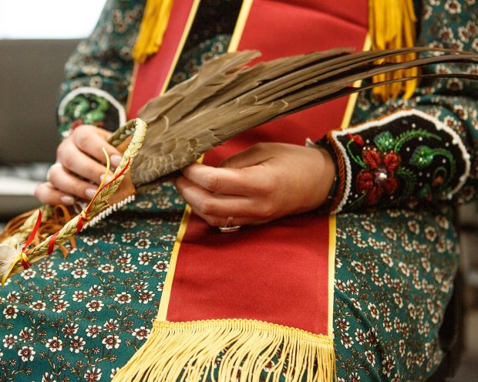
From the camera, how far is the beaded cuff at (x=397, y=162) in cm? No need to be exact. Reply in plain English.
It's 69 centimeters away.

